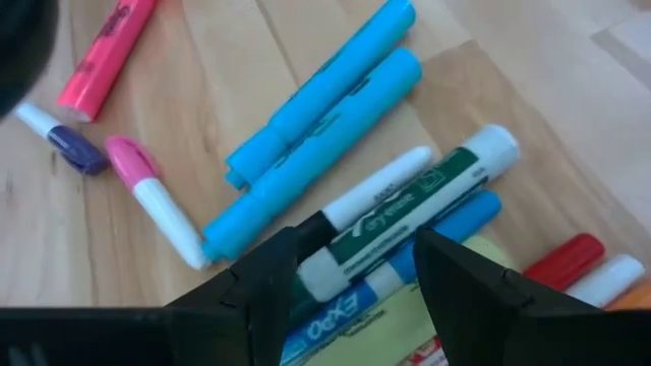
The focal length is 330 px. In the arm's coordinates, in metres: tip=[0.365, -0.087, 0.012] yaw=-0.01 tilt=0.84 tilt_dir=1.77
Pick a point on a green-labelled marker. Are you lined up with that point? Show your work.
Green-labelled marker: at (346, 249)
Where the gripper would land if lowered straight down: (361, 249)
Offset right in the picture ≈ -0.006 m
Offset up in the picture ≈ 0.001 m
Picture right, in the arm's axes = (cos(yaw), sin(yaw)) = (cos(-0.01), sin(-0.01)) = (1.000, -0.010)
Picture up, in the arm's axes = (-sin(yaw), cos(yaw)) = (0.010, 1.000)
Move = offset right * picture right + offset up * picture up = -0.006 * (1.000, -0.010) + 0.001 * (0.010, 1.000) = (-0.006, 0.001) m
Target = tip + move = (0.365, -0.087) + (-0.006, 0.001) = (0.359, -0.086) m
Length of the move = sqrt((-0.006)^2 + 0.001^2) = 0.006 m
Lined up (within 0.02 m)? 0.006 < 0.02, so yes
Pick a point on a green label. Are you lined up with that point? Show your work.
Green label: at (422, 203)
Where the gripper would land if lowered straight down: (361, 249)
Offset right in the picture ≈ 0.023 m
Offset up in the picture ≈ 0.015 m
Picture right, in the arm's axes = (cos(yaw), sin(yaw)) = (cos(-0.01), sin(-0.01)) = (1.000, -0.010)
Picture up, in the arm's axes = (-sin(yaw), cos(yaw)) = (0.010, 1.000)
Move = offset right * picture right + offset up * picture up = 0.023 * (1.000, -0.010) + 0.015 * (0.010, 1.000) = (0.023, 0.015) m
Target = tip + move = (0.365, -0.087) + (0.023, 0.015) = (0.388, -0.072) m
Length of the move = sqrt(0.023^2 + 0.015^2) = 0.027 m
Lined up (within 0.02 m)? 0.027 >= 0.02, so no
